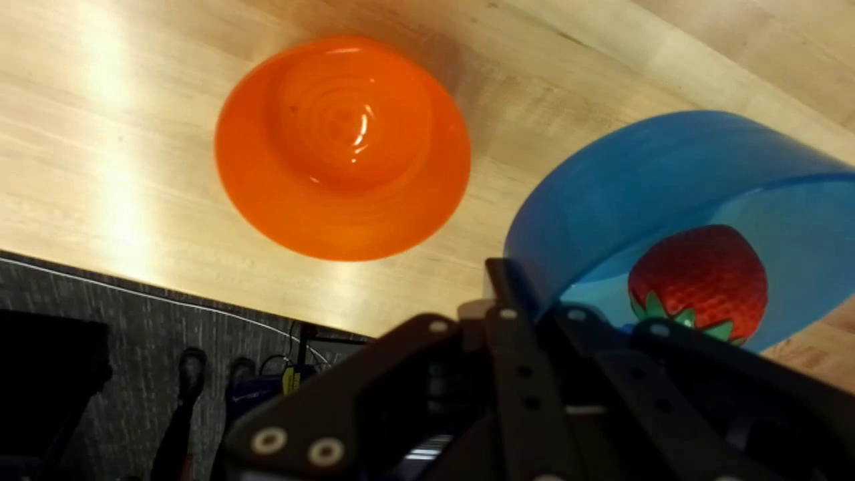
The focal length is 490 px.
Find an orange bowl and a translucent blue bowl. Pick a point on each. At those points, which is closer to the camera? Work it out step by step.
Orange bowl: at (344, 220), depth ≈ 29.1 cm
Translucent blue bowl: at (634, 186), depth ≈ 12.6 cm
Depths: 12.6 < 29.1
Answer: translucent blue bowl
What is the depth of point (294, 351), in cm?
217.3
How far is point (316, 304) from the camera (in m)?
0.365
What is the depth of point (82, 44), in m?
0.234
